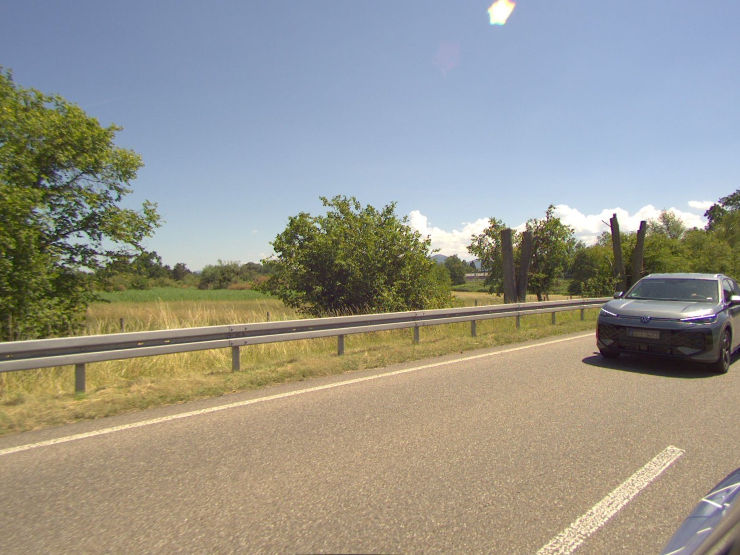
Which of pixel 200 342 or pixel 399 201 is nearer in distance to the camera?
pixel 200 342

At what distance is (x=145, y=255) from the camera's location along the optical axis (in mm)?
10825

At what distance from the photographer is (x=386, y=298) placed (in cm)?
1410

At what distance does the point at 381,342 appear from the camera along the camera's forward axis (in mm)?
10714

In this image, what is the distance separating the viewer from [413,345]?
885 centimetres

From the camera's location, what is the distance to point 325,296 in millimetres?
14914

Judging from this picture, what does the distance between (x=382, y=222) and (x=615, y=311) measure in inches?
350

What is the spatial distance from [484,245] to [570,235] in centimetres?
805

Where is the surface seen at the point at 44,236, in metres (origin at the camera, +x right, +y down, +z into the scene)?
(-5.92, -0.72, 8.06)

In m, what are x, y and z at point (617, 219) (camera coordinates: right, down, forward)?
(19.24, -4.34, 36.74)

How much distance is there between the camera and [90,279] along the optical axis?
33.7ft

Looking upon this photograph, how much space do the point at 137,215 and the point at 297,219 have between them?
460 centimetres

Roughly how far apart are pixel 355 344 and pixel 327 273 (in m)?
5.88

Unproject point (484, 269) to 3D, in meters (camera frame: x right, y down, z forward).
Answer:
(11.37, -0.77, 46.33)

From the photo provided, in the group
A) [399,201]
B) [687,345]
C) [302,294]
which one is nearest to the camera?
[687,345]

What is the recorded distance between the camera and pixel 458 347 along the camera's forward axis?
9038 millimetres

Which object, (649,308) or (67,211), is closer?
(649,308)

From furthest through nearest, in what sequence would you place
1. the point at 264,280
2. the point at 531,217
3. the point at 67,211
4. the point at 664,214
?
the point at 664,214 → the point at 531,217 → the point at 264,280 → the point at 67,211

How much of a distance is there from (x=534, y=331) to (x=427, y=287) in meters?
5.34

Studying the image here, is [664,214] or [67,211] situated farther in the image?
[664,214]

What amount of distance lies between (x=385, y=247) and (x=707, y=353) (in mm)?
10136

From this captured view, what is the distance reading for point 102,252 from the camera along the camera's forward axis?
10.2m

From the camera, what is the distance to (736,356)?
8683mm
